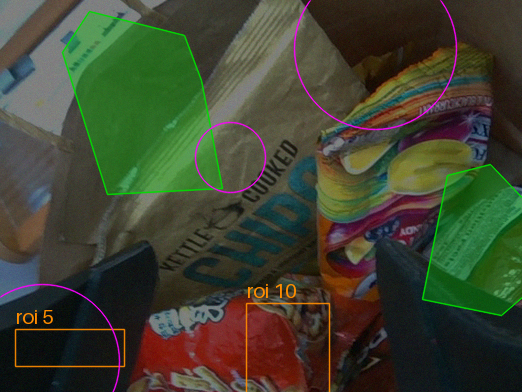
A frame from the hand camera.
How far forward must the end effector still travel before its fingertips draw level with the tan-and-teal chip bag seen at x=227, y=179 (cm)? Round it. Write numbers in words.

Six centimetres.

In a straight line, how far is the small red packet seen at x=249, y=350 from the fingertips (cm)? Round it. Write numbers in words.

Six centimetres.

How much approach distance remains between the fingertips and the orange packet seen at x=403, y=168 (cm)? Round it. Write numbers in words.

Seven centimetres.

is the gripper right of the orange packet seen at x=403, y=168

No.

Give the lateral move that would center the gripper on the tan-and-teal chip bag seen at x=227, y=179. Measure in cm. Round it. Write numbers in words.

Two centimetres left.

